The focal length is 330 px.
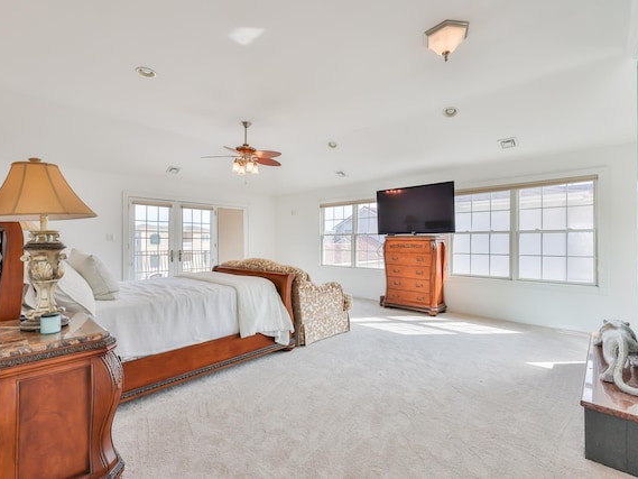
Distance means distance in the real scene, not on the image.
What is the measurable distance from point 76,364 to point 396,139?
460 cm

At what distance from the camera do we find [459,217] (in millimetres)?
5409

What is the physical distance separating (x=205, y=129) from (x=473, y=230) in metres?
4.36

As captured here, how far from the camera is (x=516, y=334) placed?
4097 mm

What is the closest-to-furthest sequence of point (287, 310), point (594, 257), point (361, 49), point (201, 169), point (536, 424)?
point (536, 424)
point (361, 49)
point (287, 310)
point (594, 257)
point (201, 169)

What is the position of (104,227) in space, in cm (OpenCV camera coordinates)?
(-355, -20, 542)

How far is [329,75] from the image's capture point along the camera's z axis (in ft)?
10.4

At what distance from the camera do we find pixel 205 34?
2533 mm

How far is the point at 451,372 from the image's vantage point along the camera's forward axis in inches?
116

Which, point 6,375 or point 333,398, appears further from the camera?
point 333,398

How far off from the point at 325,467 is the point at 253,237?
625 centimetres

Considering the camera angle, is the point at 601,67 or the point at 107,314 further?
the point at 601,67

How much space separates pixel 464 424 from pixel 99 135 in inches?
215

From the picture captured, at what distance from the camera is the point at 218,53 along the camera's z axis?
2.79 m

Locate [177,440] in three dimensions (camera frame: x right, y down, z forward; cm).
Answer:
(-86, 122, 199)

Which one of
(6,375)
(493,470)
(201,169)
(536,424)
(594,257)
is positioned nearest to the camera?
(6,375)

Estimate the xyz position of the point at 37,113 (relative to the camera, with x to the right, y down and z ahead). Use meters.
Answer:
(-3.46, -1.54, 4.01)

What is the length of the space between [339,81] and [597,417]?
324cm

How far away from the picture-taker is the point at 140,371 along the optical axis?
2.46m

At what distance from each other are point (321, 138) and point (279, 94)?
1.60 m

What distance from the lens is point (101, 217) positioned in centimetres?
541

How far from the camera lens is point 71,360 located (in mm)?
1272

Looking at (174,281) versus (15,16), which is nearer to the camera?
(15,16)
